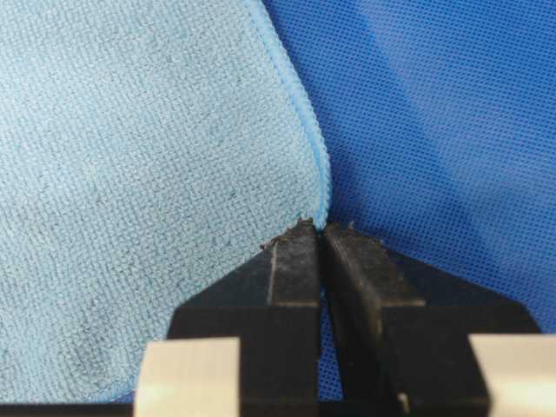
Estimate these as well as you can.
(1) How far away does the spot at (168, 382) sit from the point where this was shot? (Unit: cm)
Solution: 7.3 cm
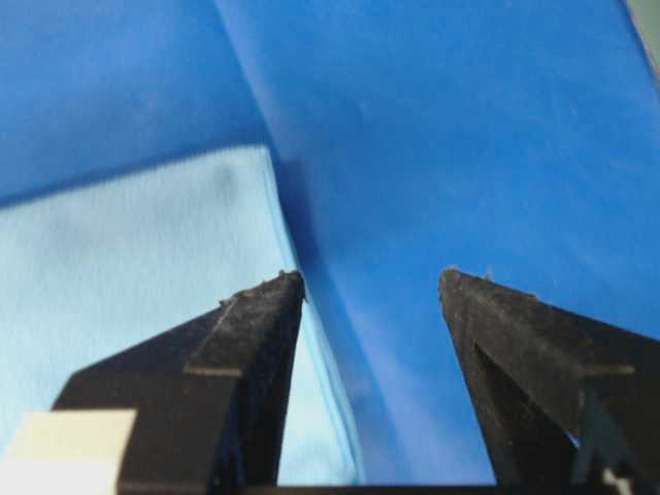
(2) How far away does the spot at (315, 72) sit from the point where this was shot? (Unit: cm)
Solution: 27.6 cm
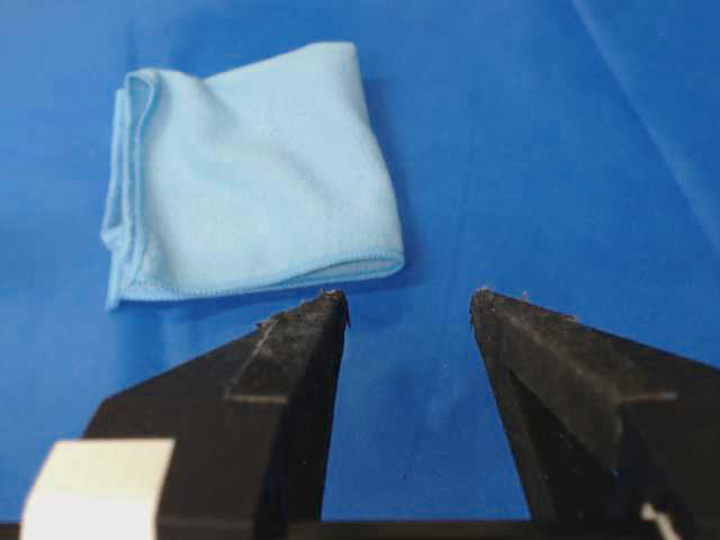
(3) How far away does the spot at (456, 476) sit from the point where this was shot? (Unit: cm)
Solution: 29.4 cm
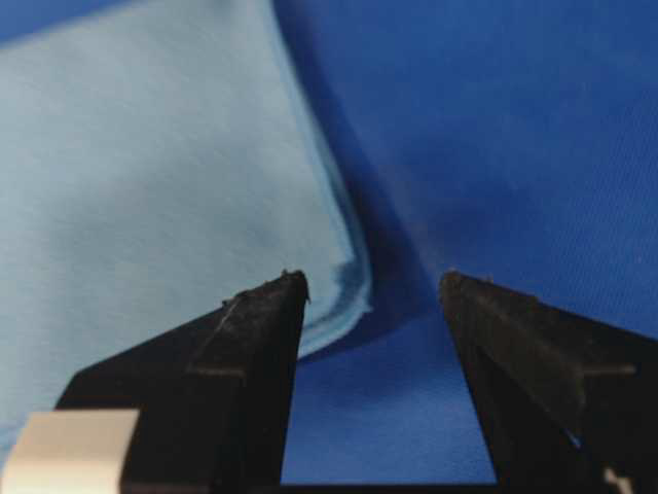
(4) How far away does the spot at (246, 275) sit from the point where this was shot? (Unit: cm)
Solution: 22.9 cm
